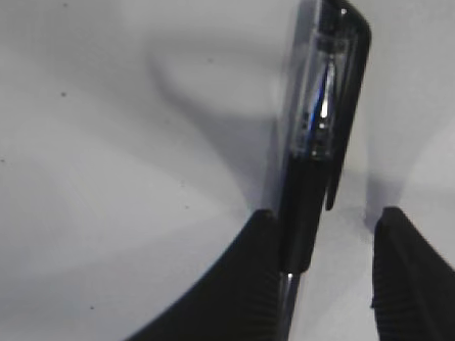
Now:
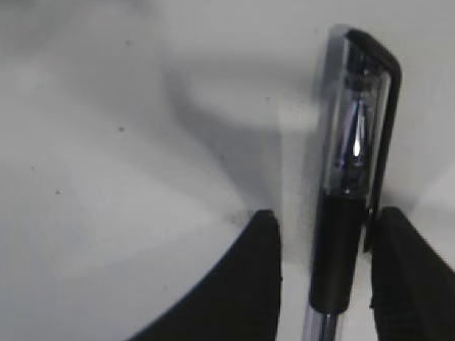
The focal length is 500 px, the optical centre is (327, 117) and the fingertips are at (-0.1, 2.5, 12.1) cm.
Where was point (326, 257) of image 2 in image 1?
[291, 218]
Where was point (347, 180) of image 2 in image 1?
[314, 141]
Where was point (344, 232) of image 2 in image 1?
[309, 192]
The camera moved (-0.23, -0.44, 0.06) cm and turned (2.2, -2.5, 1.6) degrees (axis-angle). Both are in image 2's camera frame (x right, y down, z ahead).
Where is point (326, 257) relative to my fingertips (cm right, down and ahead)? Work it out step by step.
Same point in image 1: (291, 218)
Lens distortion: small
With the camera's turn undone = (291, 218) rotated by (-2.2, 2.5, -1.6) degrees = (316, 239)
Disparity in y = 239 - 257 = -18 px
Pixels from centre = 239 - 117 = 122 px
Depth = (focal length * move down - pixels from centre * move ahead) / disparity = (500 * (-0.44) - 122 * 0.06) / (-18) = (-220 - 7.32) / (-18) = -227.32 / (-18) = 12.6 cm
Right of the camera = (x - centre x) * depth / focal length = (326 - 327) * 12.6 / 500 = 0.0 cm
Down from the camera = (y - centre y) * depth / focal length = (257 - 117) * 12.6 / 500 = 3.5 cm
Offset = (right, down, depth) - fingertips = (0.0, 3.5, 12.6) - (-0.1, 2.5, 12.1) = (0.1, 1.0, 0.5) cm
Between the fingers? maybe
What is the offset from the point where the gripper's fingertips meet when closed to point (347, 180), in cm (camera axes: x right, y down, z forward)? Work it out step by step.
Same point in image 1: (314, 141)
Lens distortion: small
With the camera's turn undone = (314, 141) rotated by (-2.2, 2.5, -1.6) degrees = (337, 160)
Disparity in y = 160 - 180 = -20 px
Pixels from centre = 160 - 117 = 43 px
Depth = (focal length * move down - pixels from centre * move ahead) / disparity = (500 * (-0.44) - 43 * 0.06) / (-20) = (-220 - 2.58) / (-20) = -222.58 / (-20) = 11.1 cm
Right of the camera = (x - centre x) * depth / focal length = (347 - 327) * 11.1 / 500 = 0.4 cm
Down from the camera = (y - centre y) * depth / focal length = (180 - 117) * 11.1 / 500 = 1.4 cm
Offset = (right, down, depth) - fingertips = (0.4, 1.4, 11.1) - (-0.1, 2.5, 12.1) = (0.5, -1.1, -1.0) cm
Between the fingers? maybe
